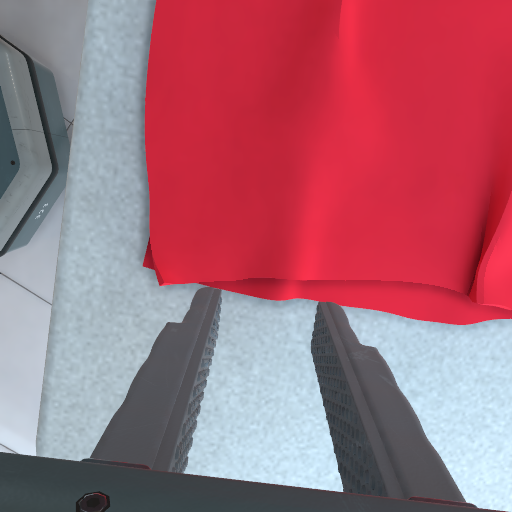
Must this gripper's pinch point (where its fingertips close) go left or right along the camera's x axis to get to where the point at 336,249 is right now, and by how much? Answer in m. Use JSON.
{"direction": "right", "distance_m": 0.046}

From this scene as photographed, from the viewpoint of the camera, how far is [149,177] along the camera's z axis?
0.882 ft

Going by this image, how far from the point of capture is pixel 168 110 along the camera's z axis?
262 millimetres

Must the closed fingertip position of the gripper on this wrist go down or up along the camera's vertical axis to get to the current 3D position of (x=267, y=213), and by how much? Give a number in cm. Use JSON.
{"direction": "up", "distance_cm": 5.5}

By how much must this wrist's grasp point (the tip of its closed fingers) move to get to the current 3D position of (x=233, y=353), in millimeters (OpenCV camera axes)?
(-20, 37, 98)

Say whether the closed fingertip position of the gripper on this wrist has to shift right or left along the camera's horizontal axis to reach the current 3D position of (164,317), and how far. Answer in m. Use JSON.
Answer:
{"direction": "left", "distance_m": 0.065}

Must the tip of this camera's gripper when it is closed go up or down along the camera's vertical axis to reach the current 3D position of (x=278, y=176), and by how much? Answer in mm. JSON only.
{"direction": "up", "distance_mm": 76}

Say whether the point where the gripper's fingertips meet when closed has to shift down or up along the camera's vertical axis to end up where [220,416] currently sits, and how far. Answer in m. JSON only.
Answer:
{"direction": "down", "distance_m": 0.082}

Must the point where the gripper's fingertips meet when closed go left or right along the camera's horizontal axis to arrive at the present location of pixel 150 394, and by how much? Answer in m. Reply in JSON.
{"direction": "left", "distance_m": 0.031}

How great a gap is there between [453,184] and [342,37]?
0.11 metres

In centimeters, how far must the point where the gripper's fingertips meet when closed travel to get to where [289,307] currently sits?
9.6

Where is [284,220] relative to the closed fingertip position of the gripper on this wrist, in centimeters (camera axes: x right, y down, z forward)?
(1.2, -5.1, 6.6)

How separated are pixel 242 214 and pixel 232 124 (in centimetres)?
5.4

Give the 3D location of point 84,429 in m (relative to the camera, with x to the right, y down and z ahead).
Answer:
(-0.117, 0.119, 0.308)

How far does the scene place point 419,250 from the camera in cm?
28.8

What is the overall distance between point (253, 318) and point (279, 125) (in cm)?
12.5

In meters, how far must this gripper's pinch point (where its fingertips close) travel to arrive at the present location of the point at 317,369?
0.04

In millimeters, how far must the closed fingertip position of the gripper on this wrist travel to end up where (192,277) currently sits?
88

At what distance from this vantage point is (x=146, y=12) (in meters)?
0.26

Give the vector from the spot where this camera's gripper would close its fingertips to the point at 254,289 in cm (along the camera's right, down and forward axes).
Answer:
(-0.6, -0.8, 8.1)
